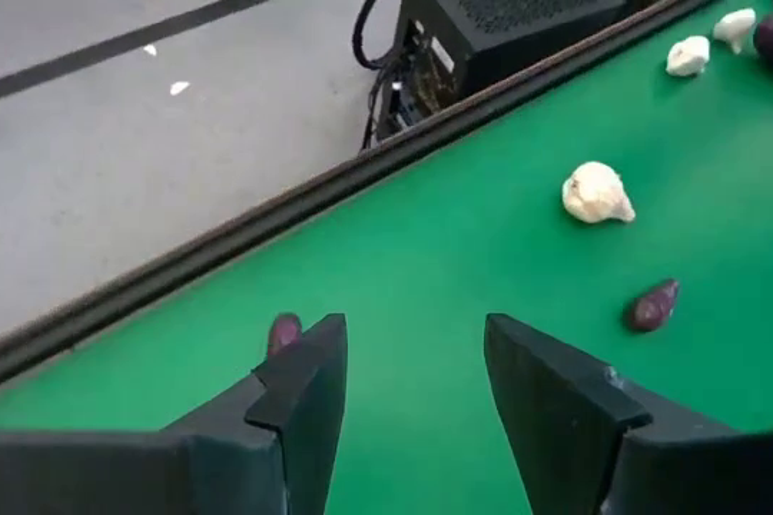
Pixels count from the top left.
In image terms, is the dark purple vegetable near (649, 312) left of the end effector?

Nope

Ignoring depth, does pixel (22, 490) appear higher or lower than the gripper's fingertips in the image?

Lower

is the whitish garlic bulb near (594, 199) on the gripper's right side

Yep

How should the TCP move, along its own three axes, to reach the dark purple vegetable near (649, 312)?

185 mm right; 91 mm down; 201 mm forward

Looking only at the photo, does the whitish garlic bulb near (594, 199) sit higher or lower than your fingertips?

Higher

